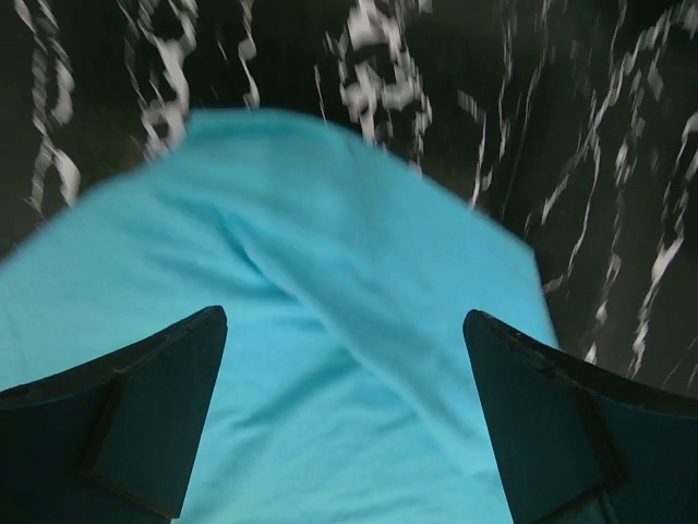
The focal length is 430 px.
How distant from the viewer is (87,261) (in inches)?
8.94

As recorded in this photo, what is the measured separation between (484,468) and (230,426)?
182mm

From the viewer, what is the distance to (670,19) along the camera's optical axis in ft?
0.783

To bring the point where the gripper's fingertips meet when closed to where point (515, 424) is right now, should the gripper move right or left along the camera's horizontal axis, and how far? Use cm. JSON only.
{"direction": "right", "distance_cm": 4.4}

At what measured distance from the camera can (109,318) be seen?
0.242m

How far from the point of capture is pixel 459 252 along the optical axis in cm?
26.0

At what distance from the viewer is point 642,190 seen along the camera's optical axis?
0.268 metres

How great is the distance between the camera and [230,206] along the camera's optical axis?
22.5cm

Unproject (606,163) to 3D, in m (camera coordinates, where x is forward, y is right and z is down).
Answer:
(0.259, 0.158, -0.063)

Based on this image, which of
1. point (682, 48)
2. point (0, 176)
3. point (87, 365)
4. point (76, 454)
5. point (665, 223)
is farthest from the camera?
point (665, 223)

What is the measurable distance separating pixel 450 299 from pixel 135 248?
0.185 meters

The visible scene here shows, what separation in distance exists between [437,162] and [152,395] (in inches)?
7.78

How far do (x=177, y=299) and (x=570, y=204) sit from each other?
24.5cm

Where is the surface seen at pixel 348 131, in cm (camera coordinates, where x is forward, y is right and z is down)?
(23.1, -0.1, -7.3)

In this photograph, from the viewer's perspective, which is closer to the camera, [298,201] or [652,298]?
[298,201]

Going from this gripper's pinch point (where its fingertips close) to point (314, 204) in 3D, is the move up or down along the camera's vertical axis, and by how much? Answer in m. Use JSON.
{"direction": "up", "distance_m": 0.053}

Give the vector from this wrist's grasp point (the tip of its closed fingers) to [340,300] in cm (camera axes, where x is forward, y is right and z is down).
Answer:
(10.2, -0.4, 0.1)

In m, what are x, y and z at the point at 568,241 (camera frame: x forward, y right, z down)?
(0.272, 0.140, -0.016)

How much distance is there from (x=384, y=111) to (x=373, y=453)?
22.5 cm

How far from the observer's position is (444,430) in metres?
0.277

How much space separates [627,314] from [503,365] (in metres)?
0.235

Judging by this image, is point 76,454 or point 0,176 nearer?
point 76,454

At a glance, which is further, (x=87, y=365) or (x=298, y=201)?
(x=298, y=201)

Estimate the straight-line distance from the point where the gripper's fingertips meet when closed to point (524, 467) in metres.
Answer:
0.071

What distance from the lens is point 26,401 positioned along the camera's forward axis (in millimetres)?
66

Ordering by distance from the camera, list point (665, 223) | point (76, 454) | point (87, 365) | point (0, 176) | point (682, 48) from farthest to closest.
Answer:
point (665, 223) → point (682, 48) → point (0, 176) → point (87, 365) → point (76, 454)

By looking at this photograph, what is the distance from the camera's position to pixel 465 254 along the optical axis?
26.0 cm
